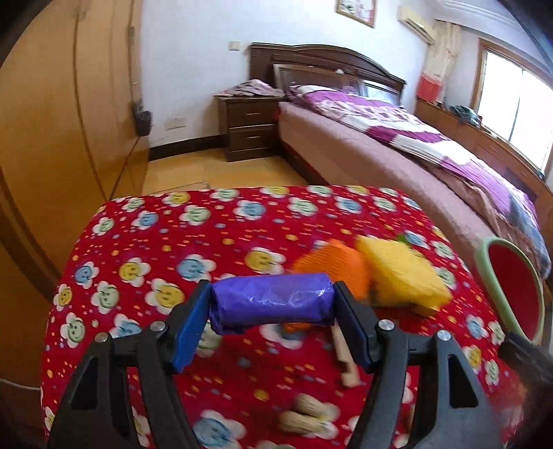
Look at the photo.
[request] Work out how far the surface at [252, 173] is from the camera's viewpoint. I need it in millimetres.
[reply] 1485 millimeters
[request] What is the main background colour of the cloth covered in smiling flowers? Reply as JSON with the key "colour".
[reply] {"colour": "red"}
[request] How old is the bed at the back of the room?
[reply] I can't tell the bed's age from a photo.
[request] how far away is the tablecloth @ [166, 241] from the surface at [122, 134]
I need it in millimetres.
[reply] 975 millimeters
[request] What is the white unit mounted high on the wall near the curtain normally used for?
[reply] Cooling the room
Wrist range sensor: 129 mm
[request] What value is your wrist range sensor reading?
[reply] My wrist range sensor is reading 129 mm.
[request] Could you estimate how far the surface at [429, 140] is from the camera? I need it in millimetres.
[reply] 1141 millimeters
